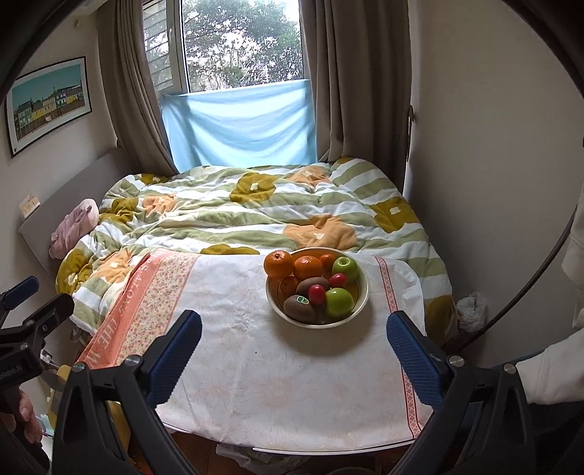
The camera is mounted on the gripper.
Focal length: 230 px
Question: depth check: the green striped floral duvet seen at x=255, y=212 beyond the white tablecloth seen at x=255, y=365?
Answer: Yes.

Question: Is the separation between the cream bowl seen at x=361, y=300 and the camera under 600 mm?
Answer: Yes.

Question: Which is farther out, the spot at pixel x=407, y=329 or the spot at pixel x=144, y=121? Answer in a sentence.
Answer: Between the spot at pixel x=144, y=121 and the spot at pixel x=407, y=329, the one that lies farther from the camera is the spot at pixel x=144, y=121.

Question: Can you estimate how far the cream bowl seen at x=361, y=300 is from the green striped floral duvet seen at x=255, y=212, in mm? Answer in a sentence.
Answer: The estimated distance from the cream bowl seen at x=361, y=300 to the green striped floral duvet seen at x=255, y=212 is 702 mm.

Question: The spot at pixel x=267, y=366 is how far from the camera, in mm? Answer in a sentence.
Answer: The camera is separated from the spot at pixel x=267, y=366 by 334 mm.

